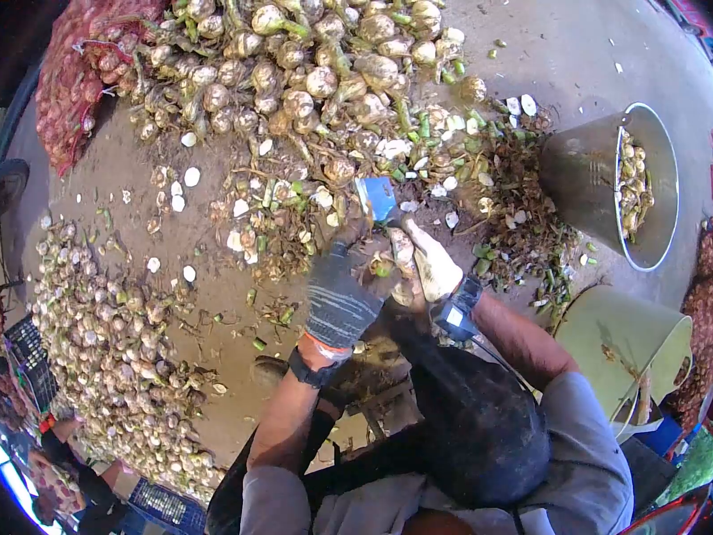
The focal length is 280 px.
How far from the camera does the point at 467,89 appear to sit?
44.3cm

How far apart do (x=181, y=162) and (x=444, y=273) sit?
1.990ft

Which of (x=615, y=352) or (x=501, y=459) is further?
(x=615, y=352)

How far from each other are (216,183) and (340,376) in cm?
54.9

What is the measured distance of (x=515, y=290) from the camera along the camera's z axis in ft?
2.036

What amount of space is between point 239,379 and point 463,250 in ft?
2.225

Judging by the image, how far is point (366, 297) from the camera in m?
0.320

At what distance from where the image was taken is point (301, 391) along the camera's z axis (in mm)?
324

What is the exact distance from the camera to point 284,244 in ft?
1.876

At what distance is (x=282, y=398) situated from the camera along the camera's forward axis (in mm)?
328

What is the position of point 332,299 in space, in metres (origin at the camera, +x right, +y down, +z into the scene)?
(-0.028, 0.036, 0.309)

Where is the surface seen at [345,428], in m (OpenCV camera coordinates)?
(-0.040, 0.496, 0.745)

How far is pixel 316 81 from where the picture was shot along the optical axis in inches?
14.90

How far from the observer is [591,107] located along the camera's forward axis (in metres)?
0.483

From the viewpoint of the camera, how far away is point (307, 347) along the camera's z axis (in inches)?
12.80

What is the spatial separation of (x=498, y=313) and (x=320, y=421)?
457 mm

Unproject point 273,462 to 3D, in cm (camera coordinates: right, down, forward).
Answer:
(-11.8, 26.5, 29.4)

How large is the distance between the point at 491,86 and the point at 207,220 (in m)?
0.724

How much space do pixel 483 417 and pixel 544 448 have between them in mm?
70
